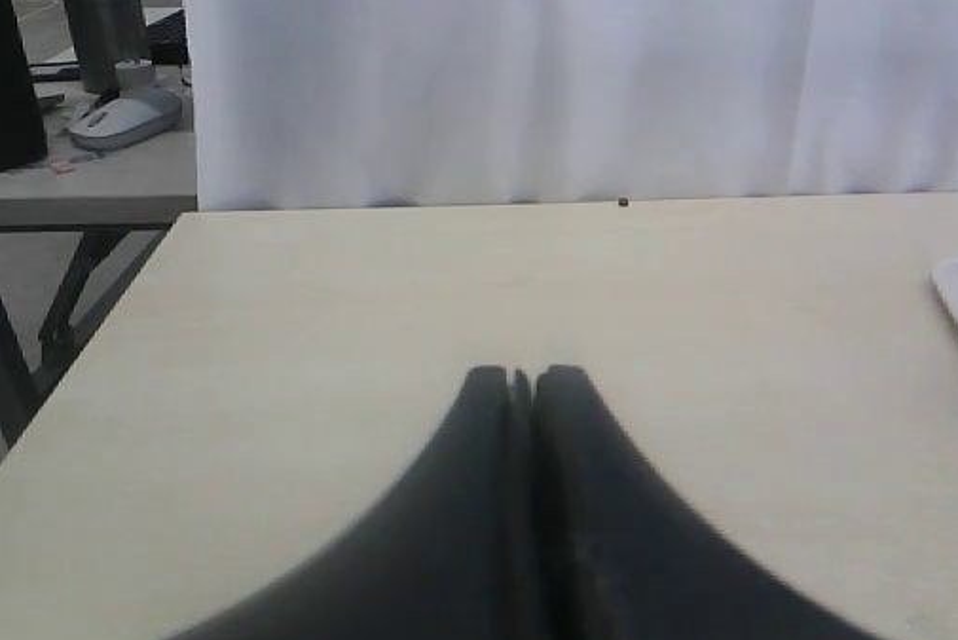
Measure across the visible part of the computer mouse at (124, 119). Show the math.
Real span ≈ 10.7 cm
Edge pixels: (73, 140), (179, 98)
Span in the image = √((179 − 73)² + (140 − 98)²) = 114 px
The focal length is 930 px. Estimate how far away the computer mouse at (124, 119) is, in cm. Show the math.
Depth = focal length × real span ÷ span in the image = 930 × 10.7 ÷ 114 = 87.3 cm
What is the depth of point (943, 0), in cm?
63.1
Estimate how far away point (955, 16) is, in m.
0.64
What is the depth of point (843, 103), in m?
0.66
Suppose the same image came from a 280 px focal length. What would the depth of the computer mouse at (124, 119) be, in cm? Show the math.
Depth = focal length × real span ÷ span in the image = 280 × 10.7 ÷ 114 = 26.3 cm
